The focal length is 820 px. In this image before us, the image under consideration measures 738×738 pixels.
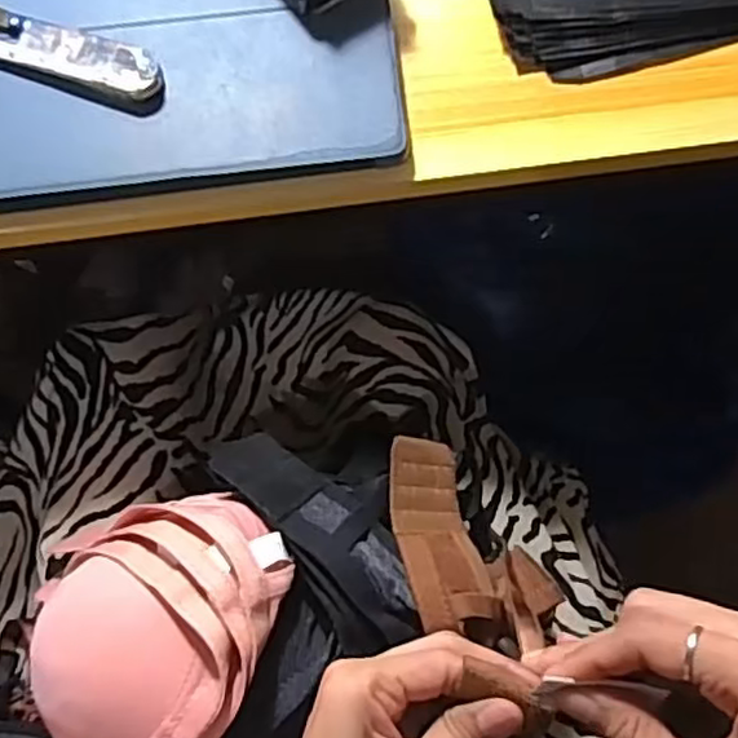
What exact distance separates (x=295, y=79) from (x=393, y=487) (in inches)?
7.74

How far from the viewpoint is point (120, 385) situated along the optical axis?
1.714ft

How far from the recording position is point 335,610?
35.8cm

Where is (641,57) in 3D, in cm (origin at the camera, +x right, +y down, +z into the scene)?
(12.9, -14.4, 41.6)

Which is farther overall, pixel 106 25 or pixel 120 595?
pixel 106 25

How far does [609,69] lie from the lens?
41.5 centimetres

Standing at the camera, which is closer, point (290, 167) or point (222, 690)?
point (222, 690)

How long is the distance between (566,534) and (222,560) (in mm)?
280

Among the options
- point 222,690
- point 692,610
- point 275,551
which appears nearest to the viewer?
point 692,610

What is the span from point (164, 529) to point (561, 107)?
0.895 ft

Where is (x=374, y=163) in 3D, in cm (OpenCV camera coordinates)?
(0.1, -9.2, 39.8)

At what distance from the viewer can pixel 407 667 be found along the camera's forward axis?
0.300 metres

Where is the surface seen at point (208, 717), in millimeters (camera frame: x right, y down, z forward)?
(-68, 149, 330)

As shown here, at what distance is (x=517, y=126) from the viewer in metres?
0.406

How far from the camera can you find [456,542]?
0.393 m

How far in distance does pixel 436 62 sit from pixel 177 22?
0.404 feet

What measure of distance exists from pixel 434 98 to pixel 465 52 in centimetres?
2.9

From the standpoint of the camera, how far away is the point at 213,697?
0.332m

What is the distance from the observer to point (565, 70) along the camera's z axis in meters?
0.413

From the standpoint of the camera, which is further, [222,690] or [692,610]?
[222,690]

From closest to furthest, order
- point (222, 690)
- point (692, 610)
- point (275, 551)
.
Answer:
point (692, 610) → point (222, 690) → point (275, 551)

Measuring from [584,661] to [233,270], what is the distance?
0.885 metres

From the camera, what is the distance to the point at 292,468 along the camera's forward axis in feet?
1.326
